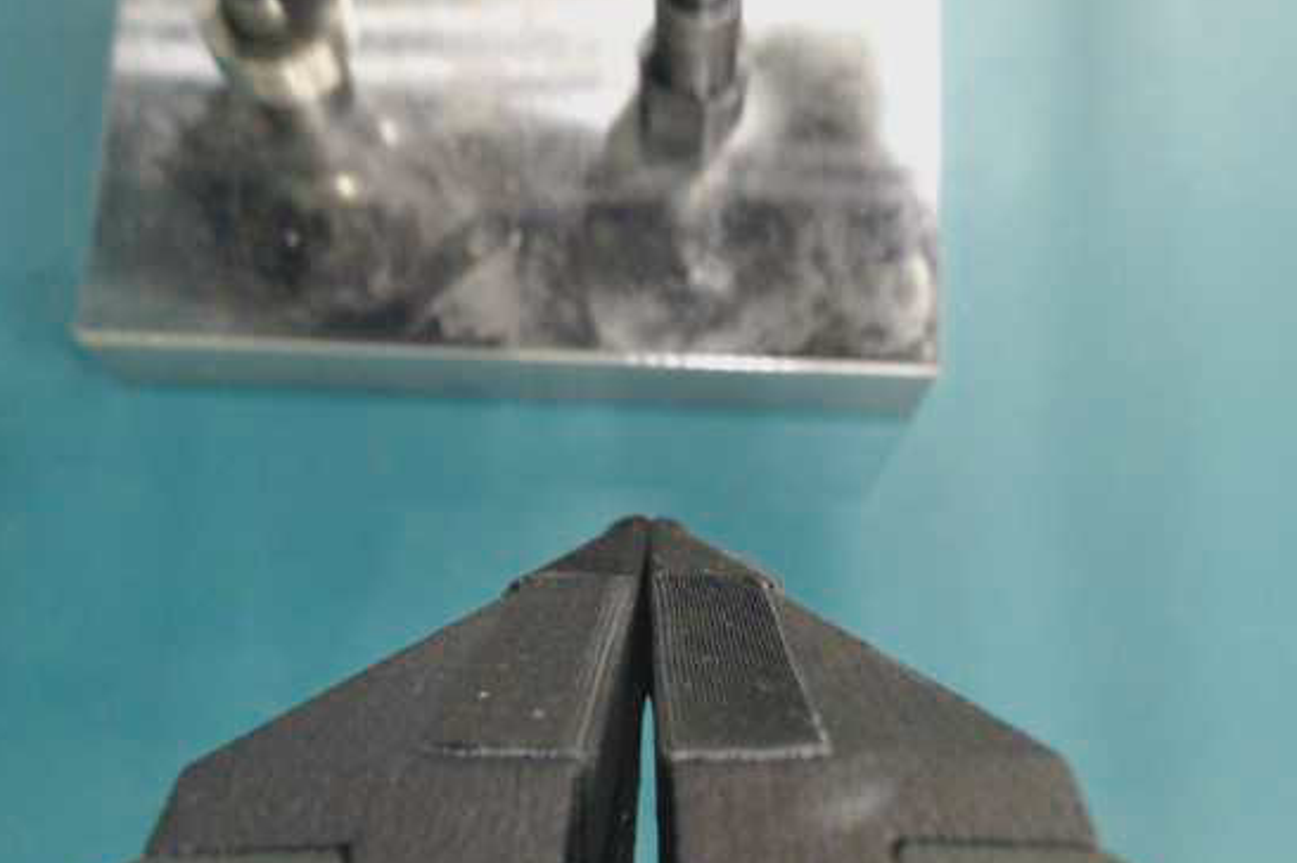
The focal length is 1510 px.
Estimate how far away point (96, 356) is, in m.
0.257
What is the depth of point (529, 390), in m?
0.264
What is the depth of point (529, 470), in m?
0.267
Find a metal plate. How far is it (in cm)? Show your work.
Position in the image: (463, 233)
Endpoints: (104, 166), (937, 175)
Span in pixels = √((937 − 104)² + (175 − 166)²) = 833 px
Actual span ≈ 14.3 cm
Distance from the camera = focal length × actual span ÷ span in pixels = 1510 × 14.3 ÷ 833 = 25.9 cm
